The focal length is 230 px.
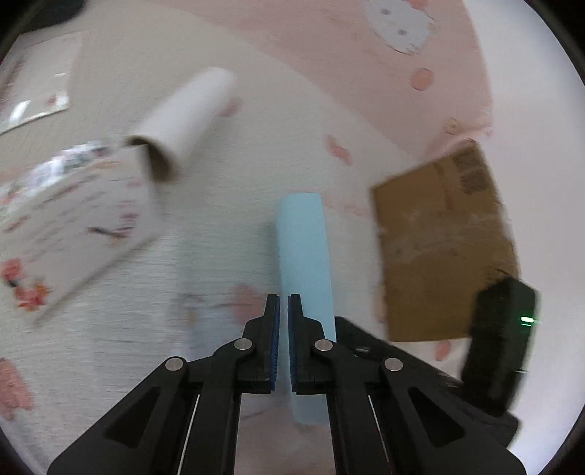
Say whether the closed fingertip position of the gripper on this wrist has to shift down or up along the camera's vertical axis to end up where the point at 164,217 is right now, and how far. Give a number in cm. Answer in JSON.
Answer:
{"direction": "up", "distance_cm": 5.1}

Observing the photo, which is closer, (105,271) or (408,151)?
(105,271)

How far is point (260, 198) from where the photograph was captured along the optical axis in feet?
0.61

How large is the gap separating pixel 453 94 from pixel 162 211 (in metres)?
0.65

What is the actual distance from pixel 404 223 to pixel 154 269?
0.965ft

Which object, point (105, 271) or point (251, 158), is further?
point (251, 158)

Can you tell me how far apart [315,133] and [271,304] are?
0.791ft

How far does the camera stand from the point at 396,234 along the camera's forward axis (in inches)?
11.42

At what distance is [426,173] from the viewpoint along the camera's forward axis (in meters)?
0.26

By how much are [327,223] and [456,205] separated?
0.557ft

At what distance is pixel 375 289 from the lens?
0.922ft

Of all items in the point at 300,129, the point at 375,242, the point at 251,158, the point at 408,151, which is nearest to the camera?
the point at 251,158

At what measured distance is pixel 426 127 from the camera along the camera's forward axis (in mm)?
444

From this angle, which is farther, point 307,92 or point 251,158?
point 307,92

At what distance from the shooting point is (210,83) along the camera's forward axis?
12.7cm

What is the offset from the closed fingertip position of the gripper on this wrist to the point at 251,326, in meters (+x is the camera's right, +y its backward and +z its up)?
(-0.017, 0.036, -0.002)

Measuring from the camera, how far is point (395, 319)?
27.1cm

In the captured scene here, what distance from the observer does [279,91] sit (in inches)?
9.52

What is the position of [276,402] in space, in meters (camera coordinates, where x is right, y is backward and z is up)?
(-0.010, -0.147, -0.128)

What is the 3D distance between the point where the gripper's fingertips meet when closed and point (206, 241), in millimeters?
67

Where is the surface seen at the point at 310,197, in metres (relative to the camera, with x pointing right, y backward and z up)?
(0.014, -0.139, 0.029)

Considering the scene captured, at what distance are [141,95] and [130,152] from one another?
9.0 centimetres

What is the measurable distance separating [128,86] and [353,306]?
31.9cm

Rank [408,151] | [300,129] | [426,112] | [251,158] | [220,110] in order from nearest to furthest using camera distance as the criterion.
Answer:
[220,110] < [251,158] < [300,129] < [426,112] < [408,151]

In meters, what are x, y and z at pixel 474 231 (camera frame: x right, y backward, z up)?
(0.218, -0.196, 0.015)

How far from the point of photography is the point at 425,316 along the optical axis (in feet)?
0.77

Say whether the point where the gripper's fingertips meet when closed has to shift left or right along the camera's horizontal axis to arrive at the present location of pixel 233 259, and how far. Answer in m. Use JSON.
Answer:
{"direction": "left", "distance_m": 0.039}
